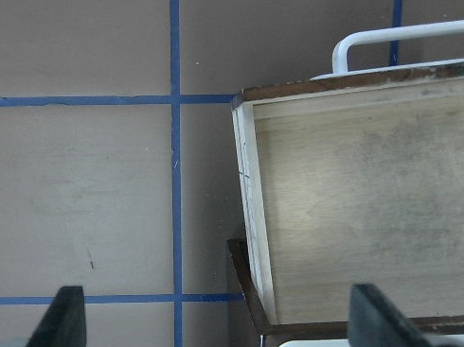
the white handle horizontal offset from tool tip: Right by 14.1 cm
the white handle ahead of fingertips along the approach axis: 21.5 cm
